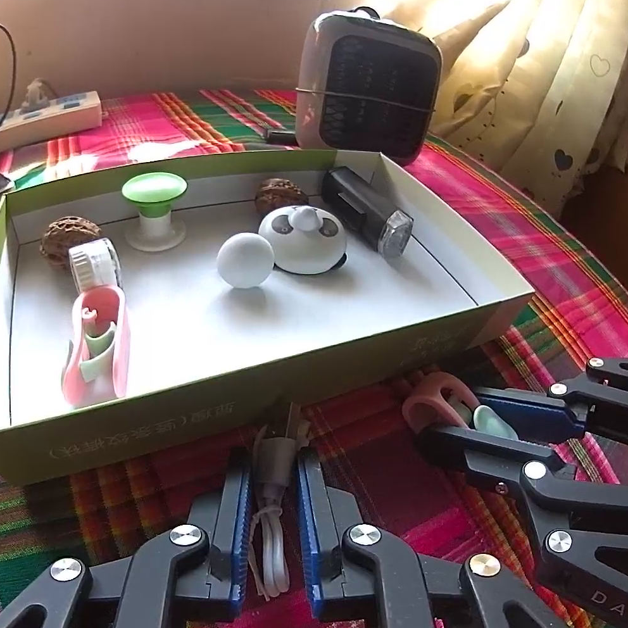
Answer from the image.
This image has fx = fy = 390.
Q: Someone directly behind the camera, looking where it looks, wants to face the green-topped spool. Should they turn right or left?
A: Left
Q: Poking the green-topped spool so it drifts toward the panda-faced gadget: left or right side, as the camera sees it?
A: Left
